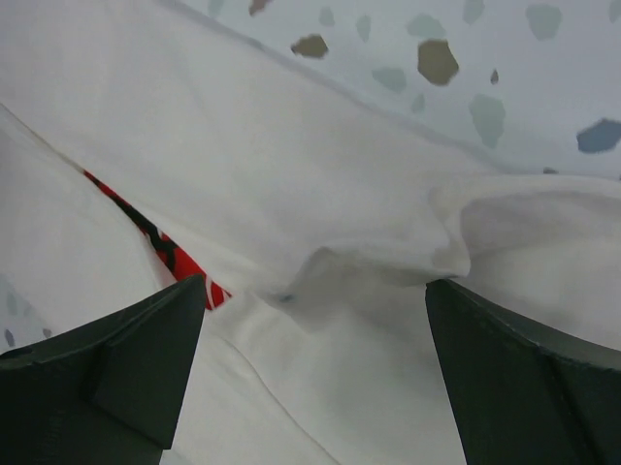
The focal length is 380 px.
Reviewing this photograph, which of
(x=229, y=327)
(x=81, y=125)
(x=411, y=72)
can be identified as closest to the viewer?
(x=411, y=72)

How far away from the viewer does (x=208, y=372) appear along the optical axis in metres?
0.23

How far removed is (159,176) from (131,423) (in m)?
0.17

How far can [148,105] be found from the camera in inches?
9.04

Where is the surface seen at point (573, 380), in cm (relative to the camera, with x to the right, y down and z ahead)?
(4.3, 2.4, 6.3)

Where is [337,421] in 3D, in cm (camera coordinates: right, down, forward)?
(1.0, 9.7, 20.0)

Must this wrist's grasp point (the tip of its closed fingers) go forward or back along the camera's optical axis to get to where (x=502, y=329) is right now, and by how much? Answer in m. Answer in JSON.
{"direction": "back", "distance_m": 0.060}

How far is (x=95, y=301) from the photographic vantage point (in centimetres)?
26.9

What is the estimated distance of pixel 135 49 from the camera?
9.01 inches

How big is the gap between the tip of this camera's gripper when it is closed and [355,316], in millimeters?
52

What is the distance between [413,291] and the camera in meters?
0.18

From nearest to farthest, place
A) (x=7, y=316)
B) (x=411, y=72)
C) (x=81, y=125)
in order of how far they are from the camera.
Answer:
(x=411, y=72) → (x=81, y=125) → (x=7, y=316)

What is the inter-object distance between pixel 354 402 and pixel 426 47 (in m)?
0.17

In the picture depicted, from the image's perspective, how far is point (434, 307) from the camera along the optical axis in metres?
0.14

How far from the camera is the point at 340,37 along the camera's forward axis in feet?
0.59

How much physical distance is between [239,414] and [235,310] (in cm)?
6.7

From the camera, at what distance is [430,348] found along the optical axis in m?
0.18

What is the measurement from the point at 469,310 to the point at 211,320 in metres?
0.16

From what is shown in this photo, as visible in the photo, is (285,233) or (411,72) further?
(285,233)

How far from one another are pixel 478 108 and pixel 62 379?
0.548 feet

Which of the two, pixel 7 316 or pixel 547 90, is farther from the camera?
pixel 7 316

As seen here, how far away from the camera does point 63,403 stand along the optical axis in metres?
0.07

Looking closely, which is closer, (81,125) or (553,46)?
(553,46)

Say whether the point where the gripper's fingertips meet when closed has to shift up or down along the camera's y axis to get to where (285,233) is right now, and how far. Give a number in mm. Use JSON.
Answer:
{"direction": "up", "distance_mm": 20}

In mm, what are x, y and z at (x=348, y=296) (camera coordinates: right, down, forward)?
(15, 29, 192)

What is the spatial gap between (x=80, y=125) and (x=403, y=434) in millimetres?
275

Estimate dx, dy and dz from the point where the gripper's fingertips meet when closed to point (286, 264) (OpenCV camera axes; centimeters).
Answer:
(-1.5, -0.4, 5.3)
